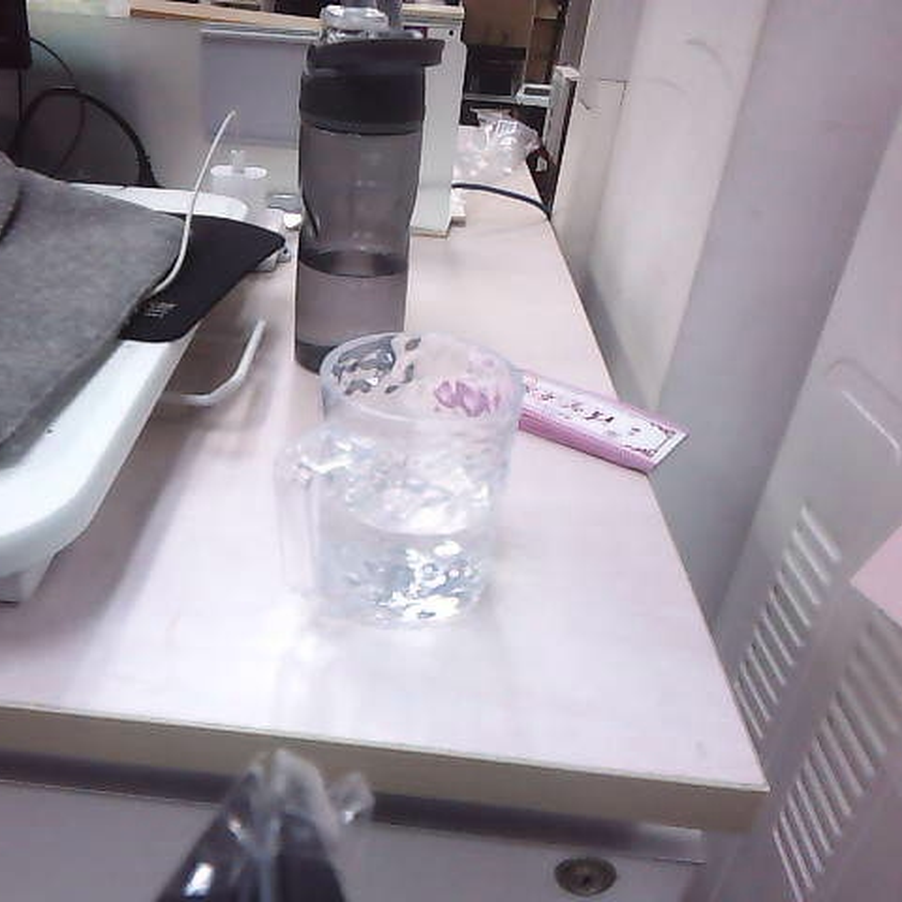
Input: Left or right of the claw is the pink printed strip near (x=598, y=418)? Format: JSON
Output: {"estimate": "right"}
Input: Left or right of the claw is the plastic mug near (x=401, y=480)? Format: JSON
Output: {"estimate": "right"}
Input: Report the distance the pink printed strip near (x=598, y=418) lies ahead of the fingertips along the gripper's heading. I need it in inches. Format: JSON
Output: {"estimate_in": 14.8}
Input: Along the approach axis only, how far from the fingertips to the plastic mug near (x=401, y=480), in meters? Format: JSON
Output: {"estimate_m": 0.213}
